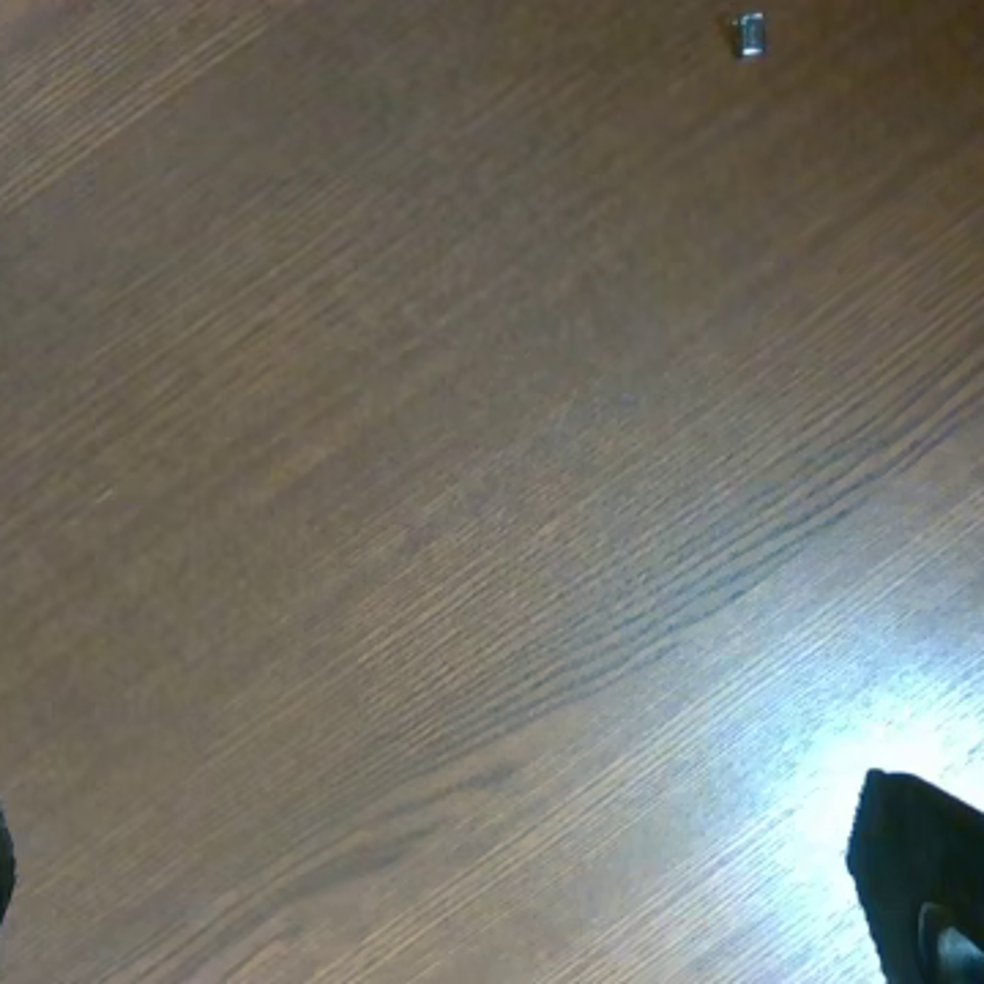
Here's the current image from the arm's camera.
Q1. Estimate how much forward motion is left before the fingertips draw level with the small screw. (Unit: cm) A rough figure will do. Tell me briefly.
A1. 30 centimetres in the pointing direction.

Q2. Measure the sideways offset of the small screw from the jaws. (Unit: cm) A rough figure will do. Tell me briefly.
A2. Close to 11 centimetres to the right.

